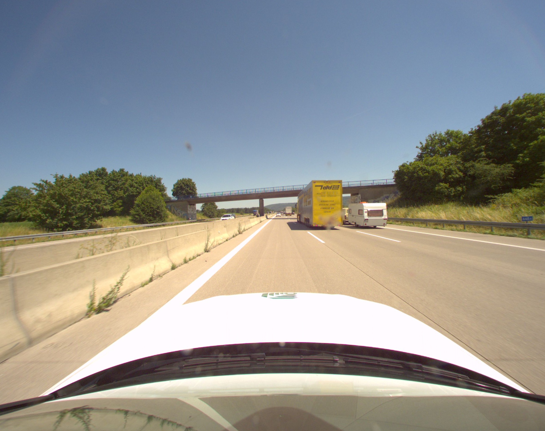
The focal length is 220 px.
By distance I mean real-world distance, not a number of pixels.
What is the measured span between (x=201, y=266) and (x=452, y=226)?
72.0 ft

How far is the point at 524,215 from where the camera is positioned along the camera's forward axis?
39.4 feet

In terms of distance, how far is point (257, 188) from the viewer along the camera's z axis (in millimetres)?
51908

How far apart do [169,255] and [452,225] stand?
22915 mm

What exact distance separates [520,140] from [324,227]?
30.5 metres

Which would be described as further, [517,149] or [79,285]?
[517,149]

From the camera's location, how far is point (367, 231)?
1619 cm

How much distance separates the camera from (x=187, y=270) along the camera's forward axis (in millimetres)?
5819

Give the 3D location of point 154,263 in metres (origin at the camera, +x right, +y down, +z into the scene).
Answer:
(-2.94, 1.16, 5.49)

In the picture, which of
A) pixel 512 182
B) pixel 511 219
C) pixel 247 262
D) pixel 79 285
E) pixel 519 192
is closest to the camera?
pixel 79 285

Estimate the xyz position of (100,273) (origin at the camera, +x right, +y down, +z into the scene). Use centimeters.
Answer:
(-303, 100, 392)

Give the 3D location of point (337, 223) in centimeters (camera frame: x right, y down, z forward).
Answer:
(509, 63, 1698)

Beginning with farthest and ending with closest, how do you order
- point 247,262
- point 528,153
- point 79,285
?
1. point 528,153
2. point 247,262
3. point 79,285

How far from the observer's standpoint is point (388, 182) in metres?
41.3

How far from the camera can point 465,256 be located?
22.8 feet

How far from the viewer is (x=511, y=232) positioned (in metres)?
13.9

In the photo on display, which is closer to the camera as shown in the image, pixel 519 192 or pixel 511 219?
pixel 511 219

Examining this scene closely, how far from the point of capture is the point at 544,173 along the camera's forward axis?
17994 millimetres

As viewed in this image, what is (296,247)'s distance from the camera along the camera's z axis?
9328 millimetres

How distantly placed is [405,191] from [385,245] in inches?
1297

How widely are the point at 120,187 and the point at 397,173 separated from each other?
225 ft

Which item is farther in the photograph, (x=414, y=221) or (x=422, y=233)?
(x=414, y=221)

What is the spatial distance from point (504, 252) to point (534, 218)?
1076 centimetres
